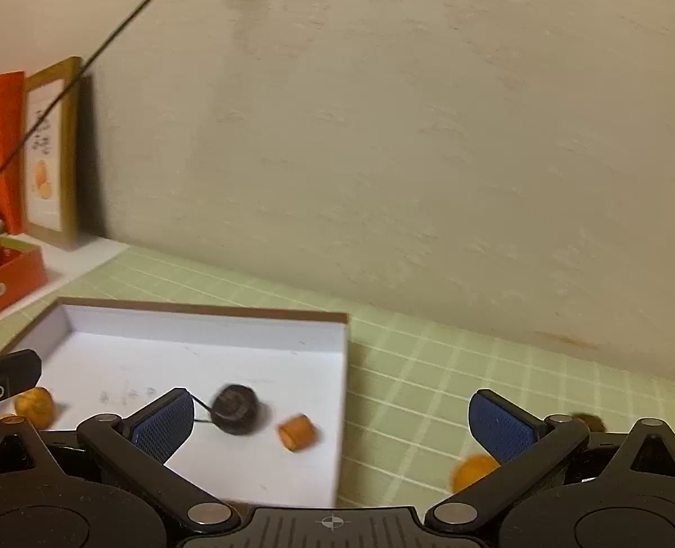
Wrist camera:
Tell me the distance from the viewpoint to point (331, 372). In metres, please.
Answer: 0.379
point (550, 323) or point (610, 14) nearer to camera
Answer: point (610, 14)
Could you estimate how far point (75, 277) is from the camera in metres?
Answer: 0.554
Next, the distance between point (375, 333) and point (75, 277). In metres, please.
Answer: 0.458
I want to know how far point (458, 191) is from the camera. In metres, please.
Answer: 0.420
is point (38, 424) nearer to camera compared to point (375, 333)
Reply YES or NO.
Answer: YES
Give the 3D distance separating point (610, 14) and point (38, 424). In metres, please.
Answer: 0.631
